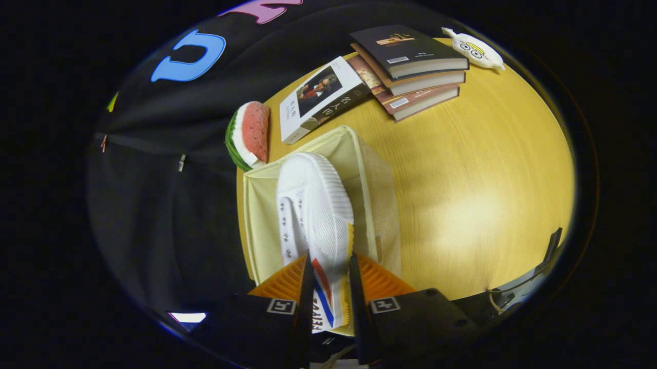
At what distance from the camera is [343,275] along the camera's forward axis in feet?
0.392

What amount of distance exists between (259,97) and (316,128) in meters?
0.488

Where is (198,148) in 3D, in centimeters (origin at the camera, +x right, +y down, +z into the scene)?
(-81.0, -29.6, 74.3)

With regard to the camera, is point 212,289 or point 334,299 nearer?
point 334,299

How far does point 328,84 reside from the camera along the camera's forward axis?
312 mm

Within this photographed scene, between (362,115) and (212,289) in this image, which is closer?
(362,115)

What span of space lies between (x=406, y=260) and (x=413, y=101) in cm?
33.3

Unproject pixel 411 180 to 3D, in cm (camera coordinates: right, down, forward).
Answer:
(13.9, -2.1, 27.5)

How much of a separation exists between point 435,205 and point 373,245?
0.181 metres

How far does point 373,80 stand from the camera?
0.924 feet

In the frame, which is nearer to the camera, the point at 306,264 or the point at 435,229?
the point at 306,264

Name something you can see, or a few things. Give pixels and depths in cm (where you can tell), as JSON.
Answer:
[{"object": "pale cream storage box", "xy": [377, 195]}, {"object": "watermelon-slice toy", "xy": [250, 134], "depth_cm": 43.2}, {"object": "yellow wooden table", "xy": [482, 179]}, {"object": "white-covered book", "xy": [321, 100], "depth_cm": 32.1}, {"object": "small white plush toy", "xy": [475, 48]}, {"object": "white canvas shoe", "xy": [314, 205]}]

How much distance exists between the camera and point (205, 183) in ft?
2.725

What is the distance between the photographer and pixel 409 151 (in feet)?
0.922

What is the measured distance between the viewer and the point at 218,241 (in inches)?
31.76

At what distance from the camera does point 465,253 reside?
20.3 cm

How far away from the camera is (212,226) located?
0.807 meters

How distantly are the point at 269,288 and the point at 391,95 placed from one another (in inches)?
14.35
